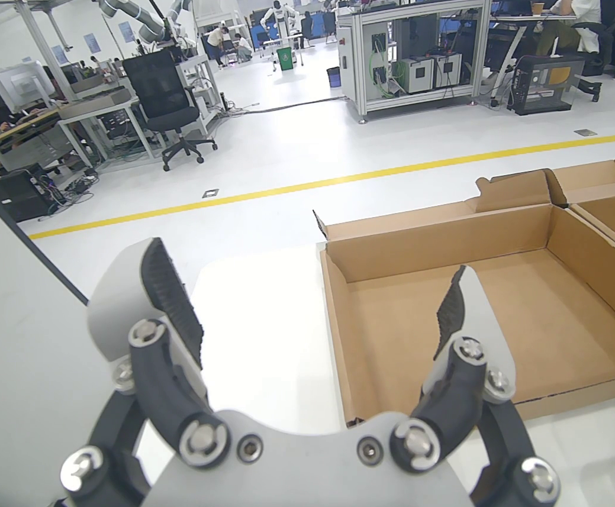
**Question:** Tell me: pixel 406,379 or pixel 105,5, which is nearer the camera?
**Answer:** pixel 406,379

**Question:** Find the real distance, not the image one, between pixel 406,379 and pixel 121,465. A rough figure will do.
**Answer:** 0.3 m

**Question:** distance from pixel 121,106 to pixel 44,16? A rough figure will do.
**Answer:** 2.1 m

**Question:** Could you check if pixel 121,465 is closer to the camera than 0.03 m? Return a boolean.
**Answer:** false

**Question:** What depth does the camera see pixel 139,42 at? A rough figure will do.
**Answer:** 3.0 m

